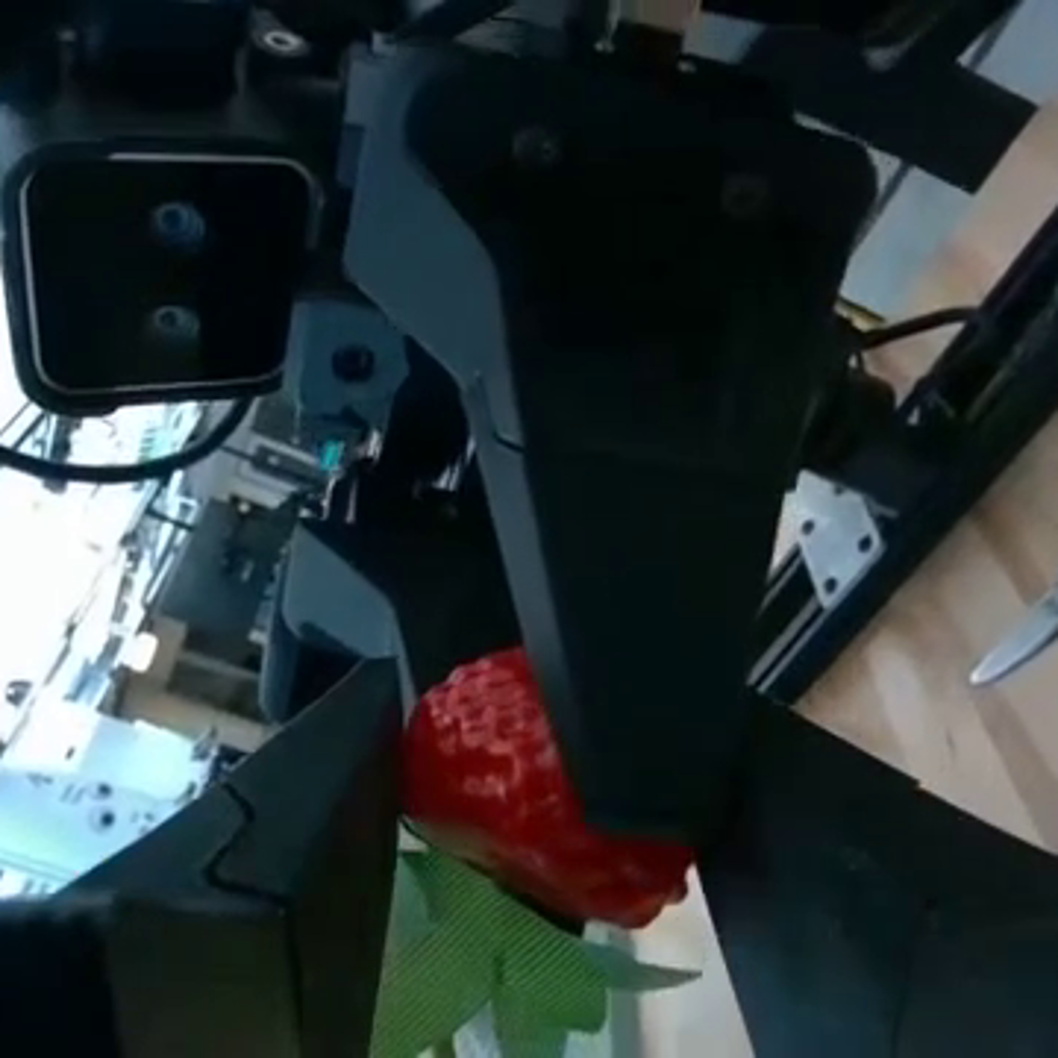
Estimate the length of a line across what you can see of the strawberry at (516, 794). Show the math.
Actual span ≈ 2.9 cm
Edges: (430, 691), (628, 927)
Apparent span = sqrt((628 - 430)^2 + (927 - 691)^2) = 308 px
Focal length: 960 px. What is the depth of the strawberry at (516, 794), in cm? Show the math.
Depth = focal length * actual span / apparent span = 960 * 2.9 / 308 = 9.0 cm
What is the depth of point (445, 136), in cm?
10.0
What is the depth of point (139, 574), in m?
4.78
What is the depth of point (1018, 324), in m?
0.44
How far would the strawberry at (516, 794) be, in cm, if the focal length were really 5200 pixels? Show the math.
Depth = focal length * actual span / apparent span = 5200 * 2.9 / 308 = 49.0 cm
